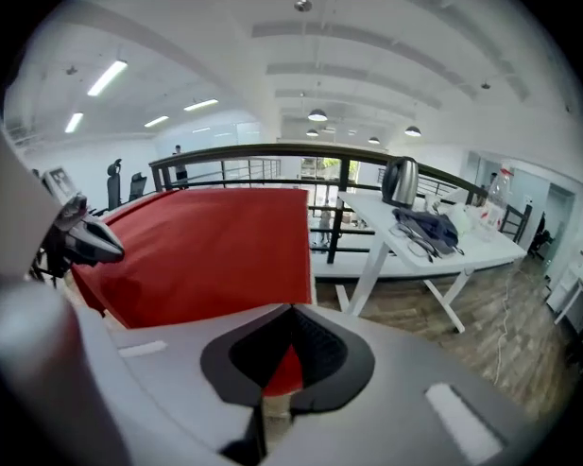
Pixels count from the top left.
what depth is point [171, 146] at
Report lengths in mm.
4524 millimetres

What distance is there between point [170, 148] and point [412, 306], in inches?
331.9 inches

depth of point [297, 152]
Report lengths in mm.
827 millimetres

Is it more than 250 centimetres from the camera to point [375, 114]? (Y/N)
Y

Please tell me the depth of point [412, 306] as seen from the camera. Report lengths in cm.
91.1 centimetres

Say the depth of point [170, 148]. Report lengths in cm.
457.0 centimetres

